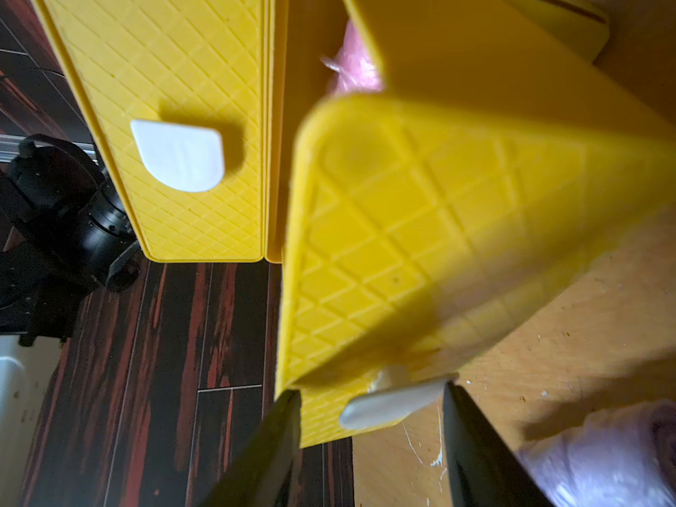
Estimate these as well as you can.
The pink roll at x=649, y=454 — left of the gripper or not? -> No
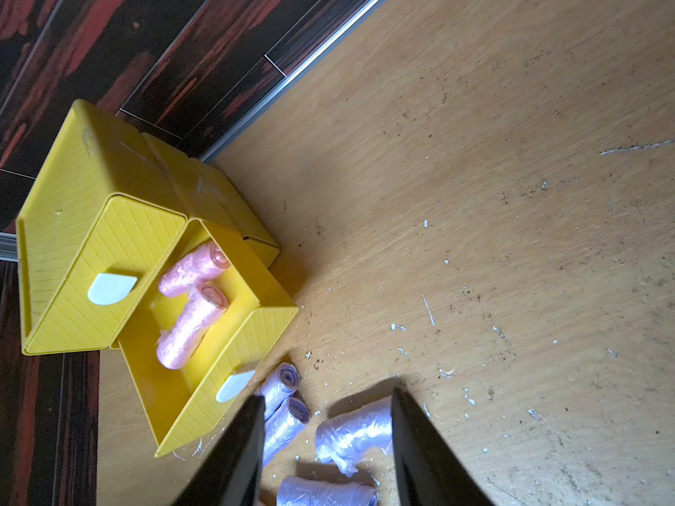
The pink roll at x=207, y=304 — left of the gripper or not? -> Yes
